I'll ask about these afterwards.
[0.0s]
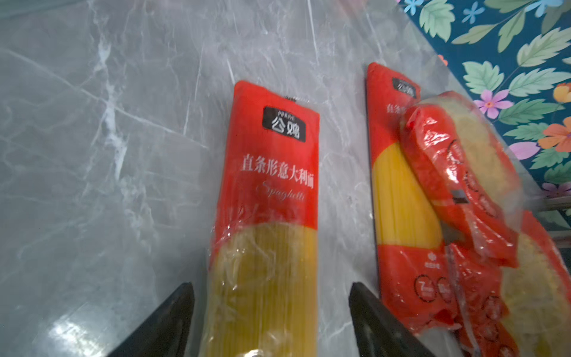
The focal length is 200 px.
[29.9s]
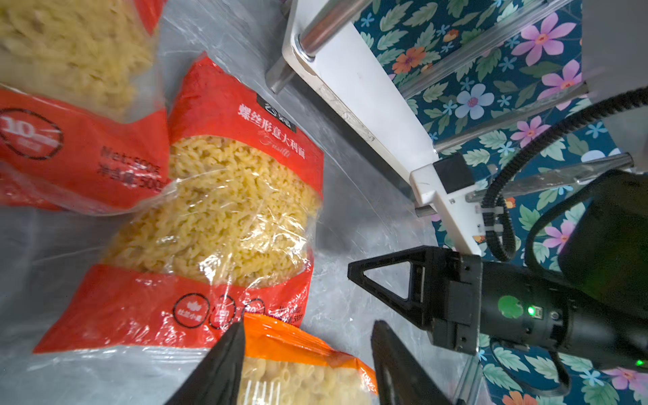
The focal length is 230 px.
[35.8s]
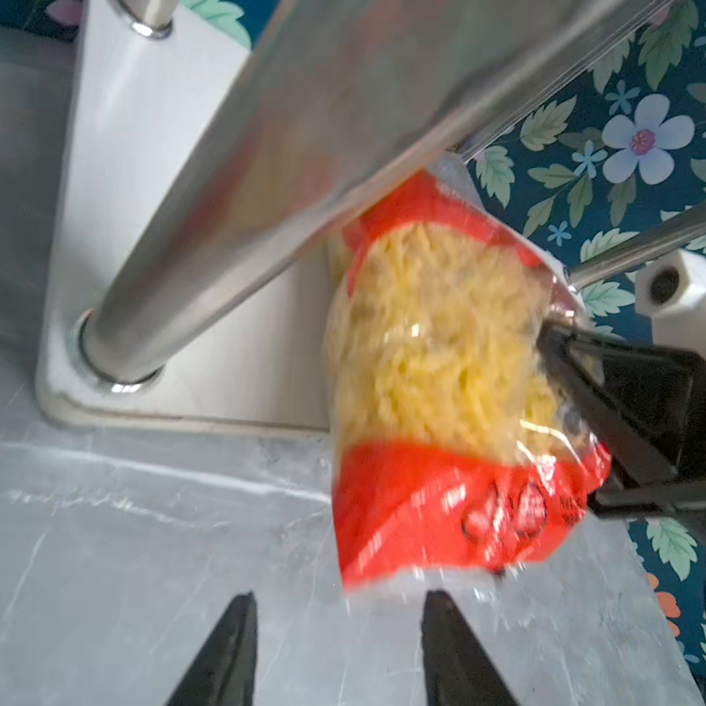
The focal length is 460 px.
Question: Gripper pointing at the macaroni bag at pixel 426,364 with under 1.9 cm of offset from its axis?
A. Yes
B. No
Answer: B

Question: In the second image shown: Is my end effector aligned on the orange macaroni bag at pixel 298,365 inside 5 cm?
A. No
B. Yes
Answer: A

